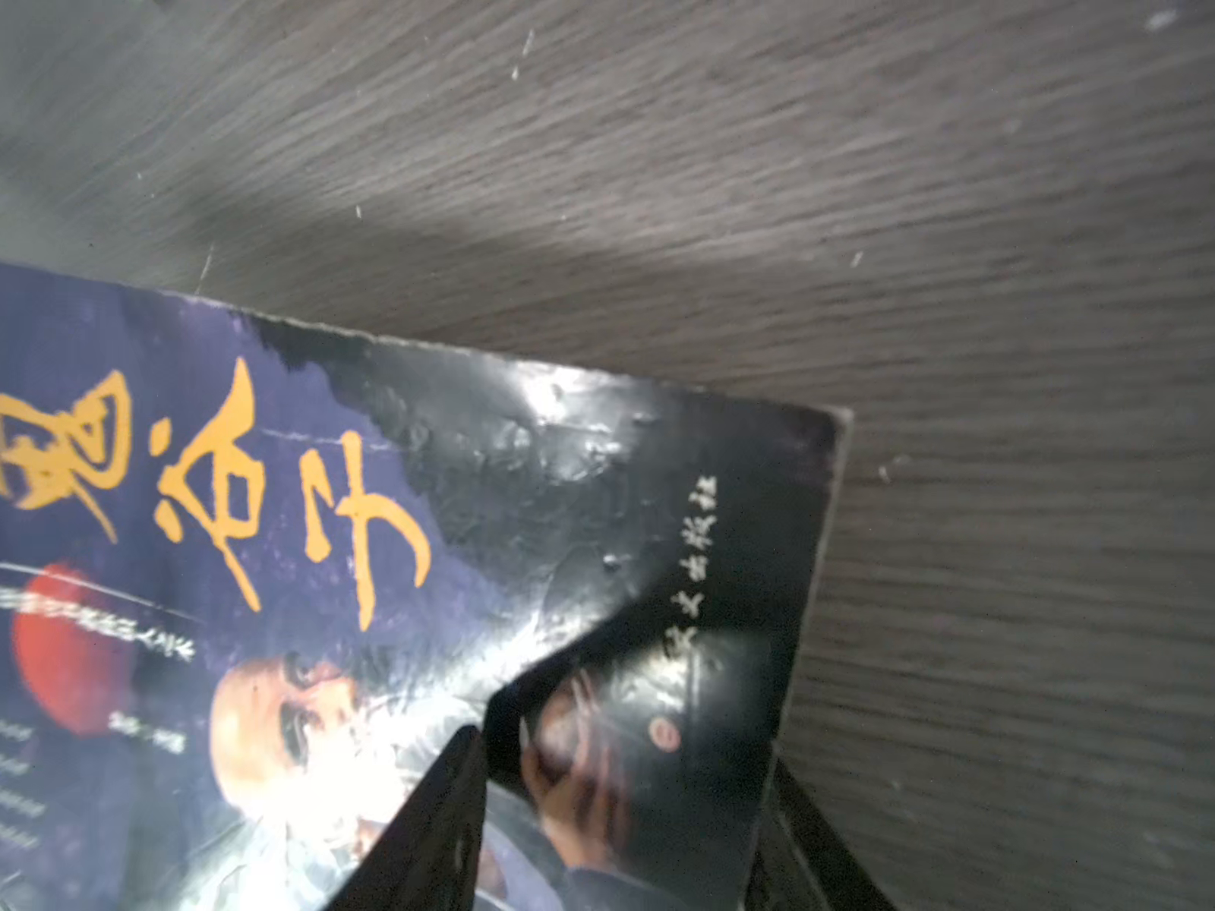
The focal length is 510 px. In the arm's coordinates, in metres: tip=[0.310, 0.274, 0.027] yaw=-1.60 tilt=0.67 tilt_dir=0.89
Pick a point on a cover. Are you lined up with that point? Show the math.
Cover: pixel (272, 536)
Spot straight below the gripper: (602, 752)
Gap right in the picture ≈ -0.065 m
Gap up in the picture ≈ 0.034 m
Picture right, in the arm's axes = (cos(yaw), sin(yaw)) = (cos(-1.60), sin(-1.60)) = (-0.029, -1.000)
Picture up, in the arm's axes = (-sin(yaw), cos(yaw)) = (1.000, -0.029)
Move = gap right × picture right + gap up × picture up = -0.065 × (-0.029, -1.000) + 0.034 × (1.000, -0.029) = (0.036, 0.064) m
Target = tip + move = (0.310, 0.274) + (0.036, 0.064) = (0.346, 0.338) m
Length of the move = √(0.036² + 0.064²) = 0.073 m
Lined up (within 0.02 m)? 0.073 ≥ 0.02, so no
